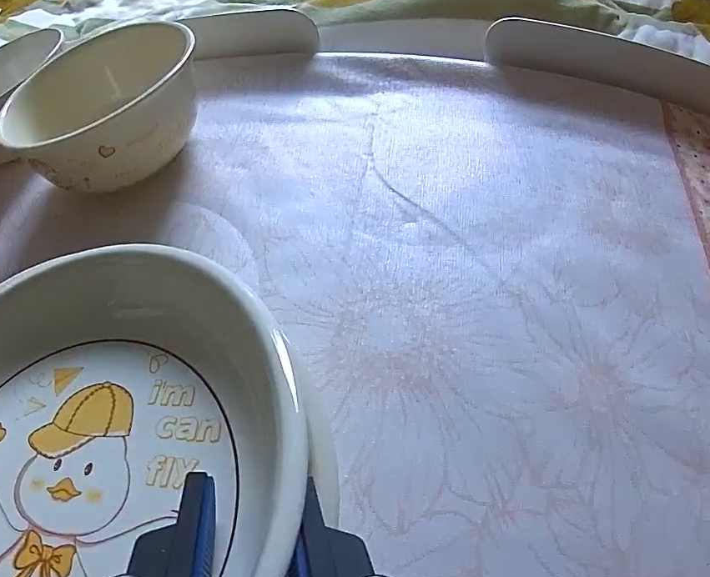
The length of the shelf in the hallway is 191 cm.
Which one's further back, pixel <12, 449> or pixel <21, 130>?
pixel <21, 130>

How far does the point located at <534, 310> lie from the point of view of this shot (cm)? Round it. Digits only.
19

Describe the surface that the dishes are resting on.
They are on a pale surface with a faint pinkish flower pattern and a raised rim along its far edge.

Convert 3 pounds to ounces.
Three pounds is equal to 48 ounces.

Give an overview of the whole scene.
A gripper with dark jaws is at the rim of a cream-coloured dish with a cartoon duck printed inside it. Another cream bowl sits further back on the left, with part of a further dish beside it. They are on a pale, flower-patterned surface, and patterned fabric is visible beyond its far edge.

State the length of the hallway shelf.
The hallway shelf is 191 cm long.

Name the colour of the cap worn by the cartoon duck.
Yellow-orange

What distance is pixel <307, 63> from the camera at (cm)? Round it. Digits only.
30

